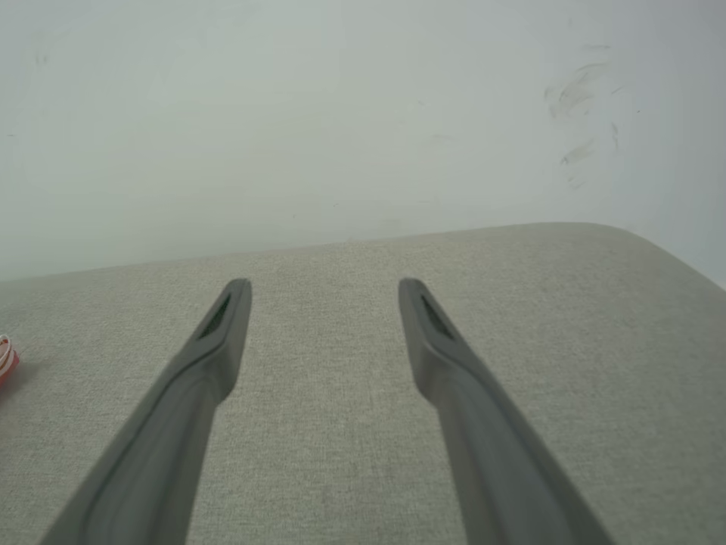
the pale wall located at 292,114 z-depth - 52.5 centimetres
the spot at pixel 271,268 z distance from camera - 40.0 centimetres
farther object (the spot at pixel 111,73 | the spot at pixel 612,119) - the spot at pixel 612,119
depth at the spot at pixel 190,320 - 32.1 centimetres
farther from viewpoint the spot at pixel 128,275 vs the spot at pixel 172,95 - the spot at pixel 172,95
the spot at pixel 716,51 depth from viewpoint - 53.8 centimetres
the pale wall located at 292,114 to the spot at pixel 128,275 straight line - 31.5 centimetres
